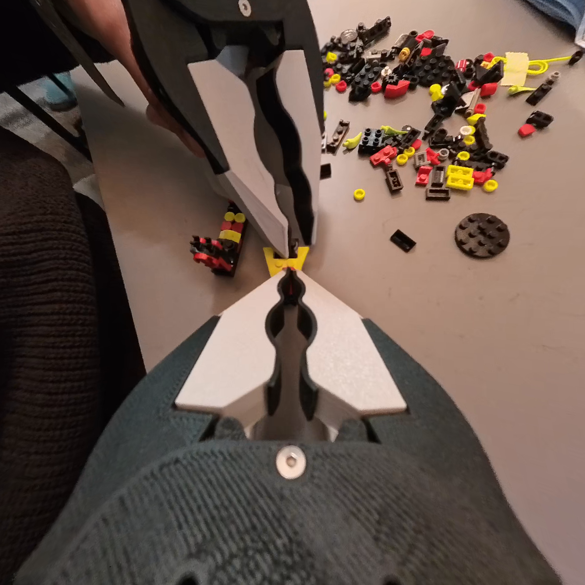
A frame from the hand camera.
Okay, the spot at pixel (69,254) versus the spot at pixel (320,364): which one's closer to the camera?
Answer:
the spot at pixel (320,364)
Depth of the spot at pixel (231,264) from the viewer (cm)?
Answer:
17.9 centimetres
Not the pixel distance, the real one: how far is the spot at pixel (320,364) from the spot at pixel (297,178) (cm)?
Answer:
11.7 centimetres
